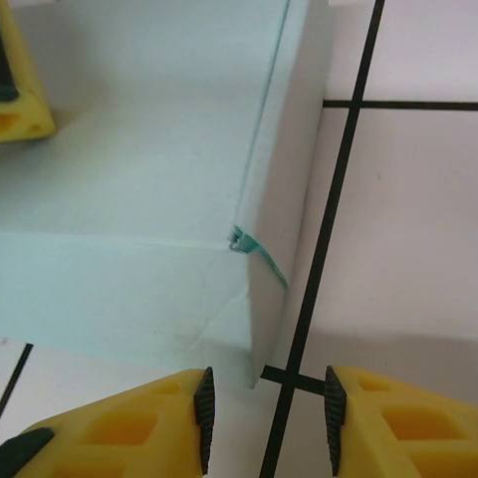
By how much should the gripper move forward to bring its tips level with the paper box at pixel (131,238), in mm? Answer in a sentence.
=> Along where the gripper points, the separation between its tips and the paper box at pixel (131,238) is 16 mm.
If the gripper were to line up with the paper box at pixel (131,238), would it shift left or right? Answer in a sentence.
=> In the photo, the paper box at pixel (131,238) is found to the left of the gripper.
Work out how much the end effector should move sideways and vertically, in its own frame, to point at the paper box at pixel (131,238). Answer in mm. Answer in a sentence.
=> The alignment correction needed for the paper box at pixel (131,238) in the gripper frame is 33 mm left and 32 mm up.
